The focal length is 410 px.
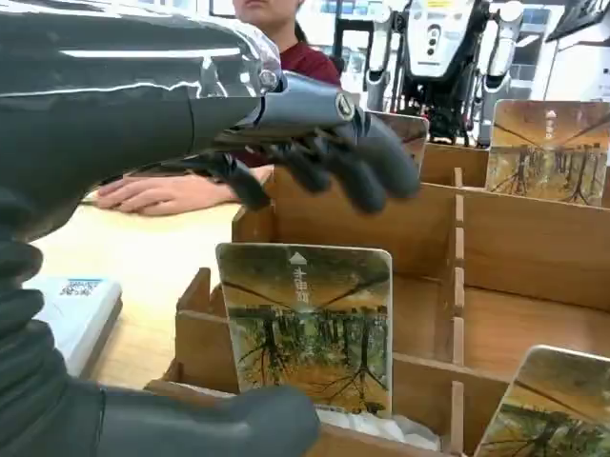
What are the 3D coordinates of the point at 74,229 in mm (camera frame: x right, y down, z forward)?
(-248, 2, 449)

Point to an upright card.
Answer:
(305, 325)

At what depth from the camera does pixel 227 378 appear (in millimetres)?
148

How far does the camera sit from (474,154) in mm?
213

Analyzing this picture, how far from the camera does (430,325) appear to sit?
185mm

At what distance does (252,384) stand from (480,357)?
97 millimetres

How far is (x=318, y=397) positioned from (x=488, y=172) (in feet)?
0.455

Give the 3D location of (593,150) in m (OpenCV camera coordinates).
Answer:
(0.138, -0.037, 0.189)

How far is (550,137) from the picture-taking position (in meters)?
0.193

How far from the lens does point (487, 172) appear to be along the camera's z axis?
0.667 ft

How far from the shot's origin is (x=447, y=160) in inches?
8.58

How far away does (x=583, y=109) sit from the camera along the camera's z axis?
0.189 meters

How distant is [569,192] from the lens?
19.2 cm
